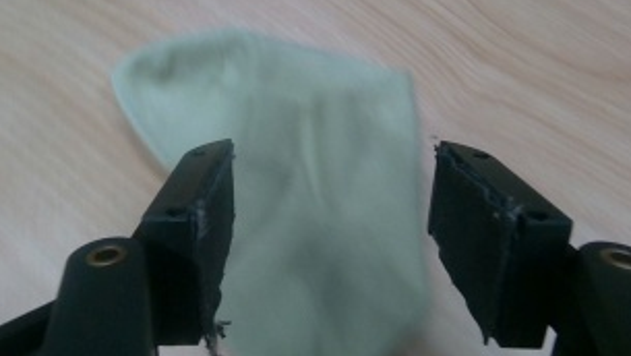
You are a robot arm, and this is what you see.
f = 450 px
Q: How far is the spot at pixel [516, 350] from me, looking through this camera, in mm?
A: Approx. 142 millimetres.
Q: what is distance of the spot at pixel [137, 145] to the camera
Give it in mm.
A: Approx. 160 millimetres.
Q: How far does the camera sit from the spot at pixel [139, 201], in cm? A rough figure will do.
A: Approx. 15 centimetres.
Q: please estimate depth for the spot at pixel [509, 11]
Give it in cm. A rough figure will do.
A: Approx. 19 centimetres.
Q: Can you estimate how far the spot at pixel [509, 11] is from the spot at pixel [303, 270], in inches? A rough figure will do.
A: Approx. 5 inches.
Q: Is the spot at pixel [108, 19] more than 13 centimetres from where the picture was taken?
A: Yep.
